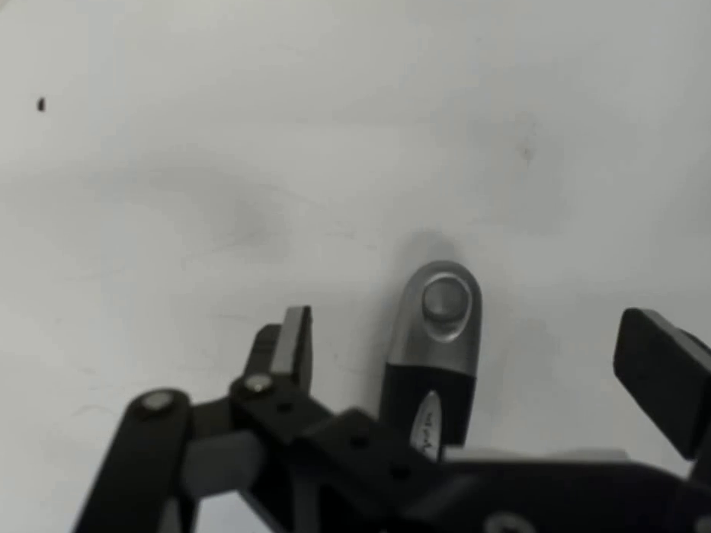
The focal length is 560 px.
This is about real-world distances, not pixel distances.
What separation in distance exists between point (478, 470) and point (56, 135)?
0.482 ft

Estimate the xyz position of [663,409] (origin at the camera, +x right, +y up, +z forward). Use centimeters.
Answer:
(7.6, -3.5, 13.9)

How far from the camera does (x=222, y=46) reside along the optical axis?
16.1 cm

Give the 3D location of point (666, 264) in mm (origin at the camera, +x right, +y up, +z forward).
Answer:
(104, 1, 188)

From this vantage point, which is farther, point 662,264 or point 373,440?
point 662,264

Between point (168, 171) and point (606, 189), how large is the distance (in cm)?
13.8

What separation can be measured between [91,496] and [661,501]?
8.8 centimetres

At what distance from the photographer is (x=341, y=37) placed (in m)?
0.16

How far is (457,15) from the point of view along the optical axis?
165mm

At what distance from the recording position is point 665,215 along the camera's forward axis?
18.4cm

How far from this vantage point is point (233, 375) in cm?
18.5

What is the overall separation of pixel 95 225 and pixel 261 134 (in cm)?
5.7

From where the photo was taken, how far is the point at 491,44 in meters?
0.17

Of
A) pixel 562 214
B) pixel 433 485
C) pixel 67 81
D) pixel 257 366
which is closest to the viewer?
pixel 433 485

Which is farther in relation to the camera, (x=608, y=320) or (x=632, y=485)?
(x=608, y=320)

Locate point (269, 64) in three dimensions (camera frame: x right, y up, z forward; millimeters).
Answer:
(-25, 59, 163)

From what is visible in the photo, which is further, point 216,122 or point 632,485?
point 216,122

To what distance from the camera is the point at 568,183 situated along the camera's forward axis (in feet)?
0.59

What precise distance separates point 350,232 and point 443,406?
60 mm

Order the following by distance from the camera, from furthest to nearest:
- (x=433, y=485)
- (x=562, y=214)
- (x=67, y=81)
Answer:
(x=562, y=214)
(x=67, y=81)
(x=433, y=485)

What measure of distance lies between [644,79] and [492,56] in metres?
0.05

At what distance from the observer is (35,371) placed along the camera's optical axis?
17.9 centimetres

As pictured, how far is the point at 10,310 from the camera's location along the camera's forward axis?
0.17m
